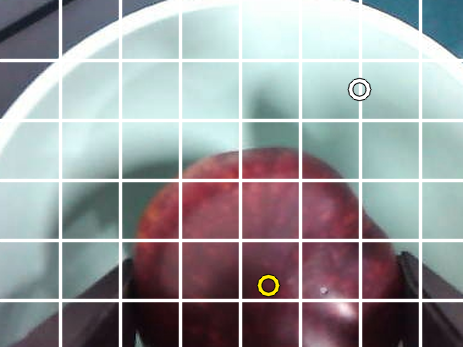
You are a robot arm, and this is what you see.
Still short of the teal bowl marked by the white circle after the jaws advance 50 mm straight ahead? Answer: no
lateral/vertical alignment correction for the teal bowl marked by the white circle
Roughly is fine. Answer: It needs 21 mm to the right and 35 mm up.
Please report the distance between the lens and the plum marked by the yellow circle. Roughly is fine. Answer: I'd estimate 97 mm.
